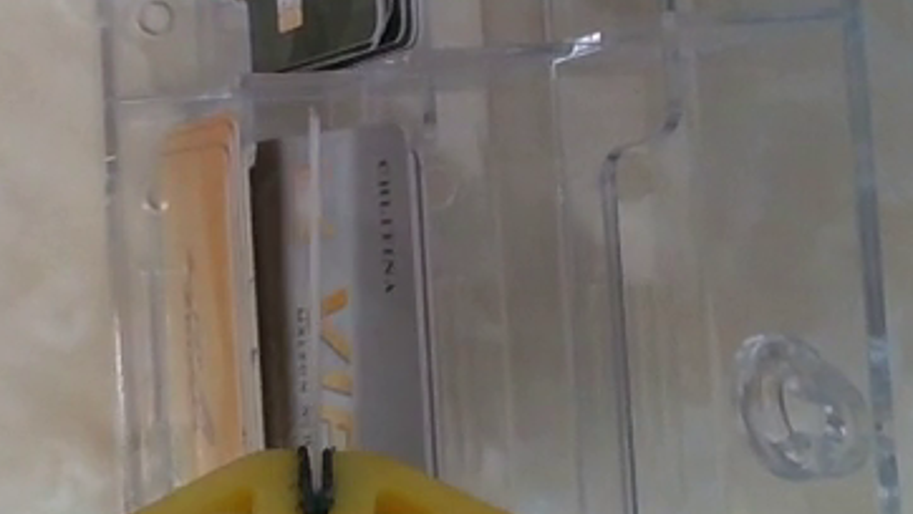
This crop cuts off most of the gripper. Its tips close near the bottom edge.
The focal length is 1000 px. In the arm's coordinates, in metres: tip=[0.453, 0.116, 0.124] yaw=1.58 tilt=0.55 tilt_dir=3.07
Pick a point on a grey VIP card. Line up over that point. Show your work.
Grey VIP card: pixel (344, 313)
Going straight down, the gripper lands at: (299, 408)
Error right in the image ≈ 0.006 m
Error up in the image ≈ 0.014 m
Image right, in the arm's axes = (cos(yaw), sin(yaw)) = (cos(1.58), sin(1.58)) = (-0.009, 1.000)
Image up, in the arm's axes = (-sin(yaw), cos(yaw)) = (-1.000, -0.009)
Move = error right * image right + error up * image up = 0.006 * (-0.009, 1.000) + 0.014 * (-1.000, -0.009) = (-0.014, 0.006) m
Goal = tip + move = (0.453, 0.116) + (-0.014, 0.006) = (0.439, 0.122) m
Distance to move = sqrt((-0.014)^2 + 0.006^2) = 0.015 m
Lined up already (within 0.02 m)? 0.015 < 0.02, so yes
